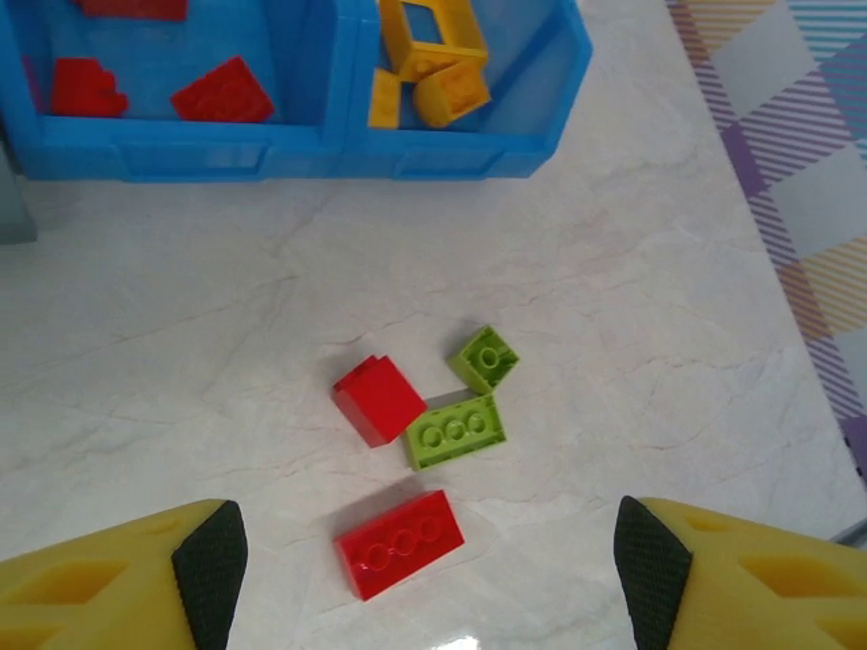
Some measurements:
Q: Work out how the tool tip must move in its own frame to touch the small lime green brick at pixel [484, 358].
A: right 37mm; down 96mm; forward 231mm
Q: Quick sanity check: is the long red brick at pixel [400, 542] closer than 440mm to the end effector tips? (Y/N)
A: Y
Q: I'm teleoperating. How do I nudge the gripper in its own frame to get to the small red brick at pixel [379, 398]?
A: left 25mm; down 89mm; forward 174mm
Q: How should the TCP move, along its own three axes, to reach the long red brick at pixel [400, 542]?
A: left 14mm; down 154mm; forward 135mm
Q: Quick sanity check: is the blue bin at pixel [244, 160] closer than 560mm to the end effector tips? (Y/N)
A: Y
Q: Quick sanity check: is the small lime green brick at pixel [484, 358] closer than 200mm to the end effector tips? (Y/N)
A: N
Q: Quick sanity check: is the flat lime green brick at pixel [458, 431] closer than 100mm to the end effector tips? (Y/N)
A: N
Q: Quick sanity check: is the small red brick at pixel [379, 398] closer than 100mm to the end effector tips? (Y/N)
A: N
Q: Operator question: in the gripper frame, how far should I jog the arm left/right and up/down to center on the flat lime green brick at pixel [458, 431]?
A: right 20mm; down 128mm
